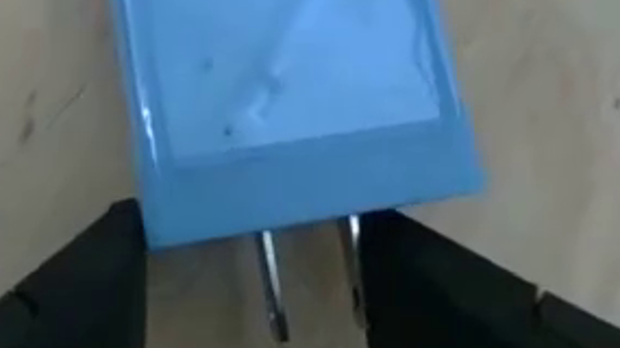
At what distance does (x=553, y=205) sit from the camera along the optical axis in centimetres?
13.1

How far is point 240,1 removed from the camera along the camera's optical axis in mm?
88

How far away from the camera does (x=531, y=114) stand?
0.133 m

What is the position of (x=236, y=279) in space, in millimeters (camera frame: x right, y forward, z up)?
(-12, 114, -17)

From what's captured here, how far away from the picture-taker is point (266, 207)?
86mm

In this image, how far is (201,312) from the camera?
0.112m

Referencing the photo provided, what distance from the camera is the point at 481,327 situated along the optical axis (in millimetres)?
73

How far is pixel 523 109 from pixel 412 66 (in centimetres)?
4.7

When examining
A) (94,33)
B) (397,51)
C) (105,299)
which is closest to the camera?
(105,299)

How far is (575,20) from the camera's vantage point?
13.8 centimetres

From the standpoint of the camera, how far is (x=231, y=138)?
8.6cm

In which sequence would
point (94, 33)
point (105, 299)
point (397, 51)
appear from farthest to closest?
point (94, 33)
point (397, 51)
point (105, 299)

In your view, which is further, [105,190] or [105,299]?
[105,190]

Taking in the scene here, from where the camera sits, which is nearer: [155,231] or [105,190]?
[155,231]

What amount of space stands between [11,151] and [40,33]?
0.068 ft

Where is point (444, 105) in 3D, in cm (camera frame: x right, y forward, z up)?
(1.7, 9.3, 0.9)

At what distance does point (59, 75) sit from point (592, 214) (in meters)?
0.095

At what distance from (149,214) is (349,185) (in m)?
0.025

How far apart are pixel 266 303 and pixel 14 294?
50 mm

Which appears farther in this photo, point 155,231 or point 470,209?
point 470,209

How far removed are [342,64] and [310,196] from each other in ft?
0.057

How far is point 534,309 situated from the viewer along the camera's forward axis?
7.5cm

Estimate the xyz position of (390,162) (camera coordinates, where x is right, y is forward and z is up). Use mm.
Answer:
(10, 90, 2)
